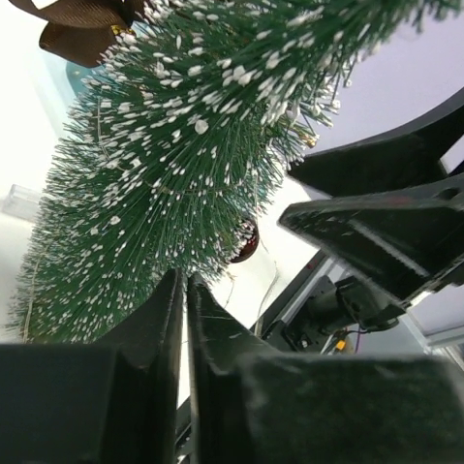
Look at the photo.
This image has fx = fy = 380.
| jaw tip to the tree at x=198, y=114 distance | 64mm |
